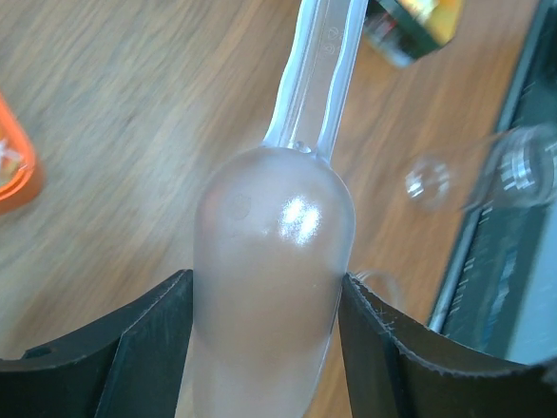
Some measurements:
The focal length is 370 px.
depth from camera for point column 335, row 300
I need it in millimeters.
I'd say 140mm.
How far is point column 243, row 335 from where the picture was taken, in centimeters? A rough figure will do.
Depth: 13cm.
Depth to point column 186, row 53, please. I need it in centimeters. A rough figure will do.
Maybe 28cm.
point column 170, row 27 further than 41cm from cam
Nope
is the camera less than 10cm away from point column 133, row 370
Yep
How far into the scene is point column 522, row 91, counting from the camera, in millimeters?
I'd say 484mm.
